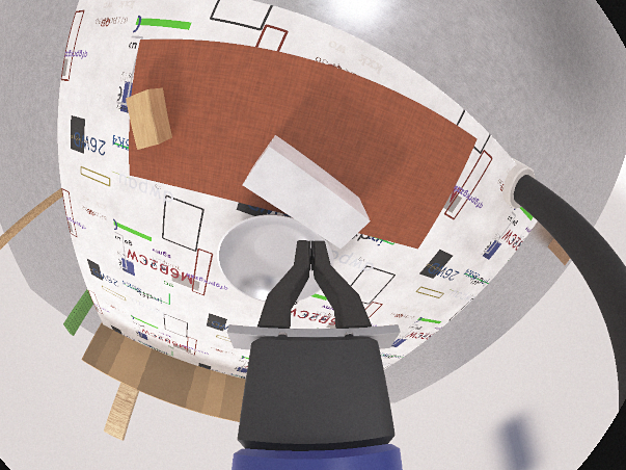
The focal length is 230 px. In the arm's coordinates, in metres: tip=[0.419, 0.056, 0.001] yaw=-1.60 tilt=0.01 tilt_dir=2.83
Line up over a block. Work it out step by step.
Block: pixel (306, 192)
Spot straight below the gripper: (308, 195)
Offset right in the image: about -0.002 m
Offset up in the image: about 0.003 m
Image right, in the arm's axes = (cos(yaw), sin(yaw)) = (cos(-1.60), sin(-1.60)) = (-0.029, -1.000)
Image up, in the arm's axes = (-sin(yaw), cos(yaw)) = (1.000, -0.029)
Move = offset right * image right + offset up * image up = -0.002 * (-0.029, -1.000) + 0.003 * (1.000, -0.029) = (0.003, 0.002) m
Goal = tip + move = (0.419, 0.056) + (0.003, 0.002) = (0.422, 0.058) m
Length of the move = sqrt(0.003^2 + 0.002^2) = 0.004 m
Lined up to begin with (within 0.02 m)? 0.004 < 0.02, so yes
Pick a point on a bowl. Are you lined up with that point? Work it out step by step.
Bowl: pixel (265, 254)
Spot straight below the gripper: (308, 195)
Offset right in the image: about -0.068 m
Offset up in the image: about -0.144 m
Image right, in the arm's axes = (cos(yaw), sin(yaw)) = (cos(-1.60), sin(-1.60)) = (-0.029, -1.000)
Image up, in the arm's axes = (-sin(yaw), cos(yaw)) = (1.000, -0.029)
Move = offset right * image right + offset up * image up = -0.068 * (-0.029, -1.000) + (-0.144) * (1.000, -0.029) = (-0.142, 0.072) m
Goal = tip + move = (0.419, 0.056) + (-0.142, 0.072) = (0.277, 0.128) m
Length of the move = sqrt((-0.142)^2 + 0.072^2) = 0.159 m
Lined up (within 0.02 m)? 0.159 >= 0.02, so no
